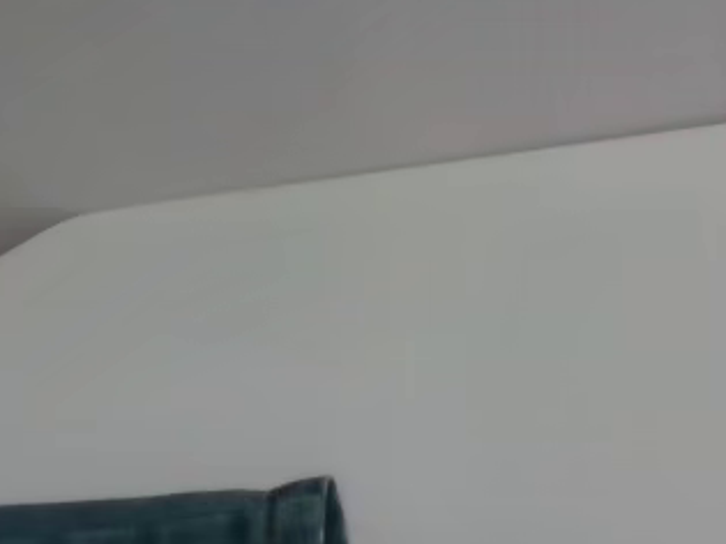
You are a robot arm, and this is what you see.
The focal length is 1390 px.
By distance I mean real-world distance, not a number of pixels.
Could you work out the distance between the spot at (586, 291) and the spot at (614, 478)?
about 71 mm
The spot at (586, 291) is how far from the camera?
about 451 mm
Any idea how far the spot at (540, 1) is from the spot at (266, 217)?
about 130 mm
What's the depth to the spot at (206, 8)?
about 427 mm
